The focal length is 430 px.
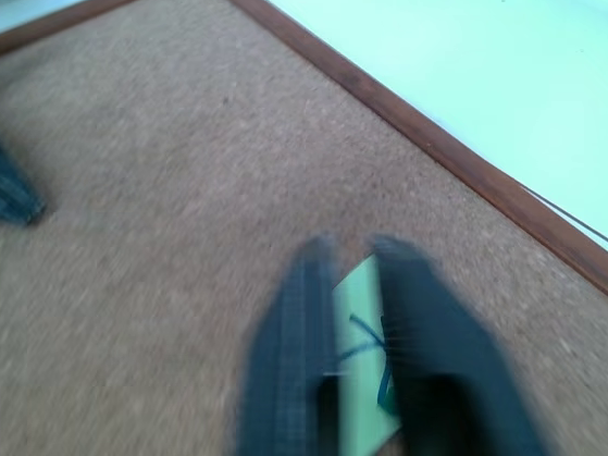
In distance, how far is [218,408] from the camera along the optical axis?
15.0cm

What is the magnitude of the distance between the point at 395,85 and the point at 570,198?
114 millimetres

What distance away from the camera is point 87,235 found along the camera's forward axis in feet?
0.608

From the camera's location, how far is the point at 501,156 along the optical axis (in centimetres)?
22.9

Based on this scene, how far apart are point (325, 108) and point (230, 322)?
0.127 m

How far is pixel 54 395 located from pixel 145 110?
145 millimetres

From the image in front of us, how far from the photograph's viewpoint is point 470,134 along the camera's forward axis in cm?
23.7

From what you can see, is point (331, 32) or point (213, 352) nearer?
point (213, 352)

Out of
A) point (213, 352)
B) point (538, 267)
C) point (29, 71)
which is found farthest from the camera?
point (29, 71)

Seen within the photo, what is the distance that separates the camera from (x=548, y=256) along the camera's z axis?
186mm

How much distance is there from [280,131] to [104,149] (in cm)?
8.8

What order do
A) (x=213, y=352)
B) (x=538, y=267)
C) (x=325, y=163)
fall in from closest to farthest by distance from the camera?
(x=213, y=352) < (x=538, y=267) < (x=325, y=163)

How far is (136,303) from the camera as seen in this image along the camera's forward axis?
6.68 inches

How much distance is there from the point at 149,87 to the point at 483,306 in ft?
0.665

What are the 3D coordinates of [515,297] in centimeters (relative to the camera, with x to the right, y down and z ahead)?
(8.7, 2.9, 17.6)

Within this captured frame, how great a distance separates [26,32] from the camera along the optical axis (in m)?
0.252

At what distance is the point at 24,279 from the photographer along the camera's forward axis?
174mm

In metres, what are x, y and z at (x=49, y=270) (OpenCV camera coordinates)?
(-0.106, 0.018, 0.176)

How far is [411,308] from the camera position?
70 millimetres

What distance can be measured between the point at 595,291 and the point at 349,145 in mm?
126

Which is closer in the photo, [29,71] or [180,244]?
[180,244]

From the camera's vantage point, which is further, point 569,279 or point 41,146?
point 41,146

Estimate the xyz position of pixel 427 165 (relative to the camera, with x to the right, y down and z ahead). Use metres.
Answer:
(0.061, -0.031, 0.211)
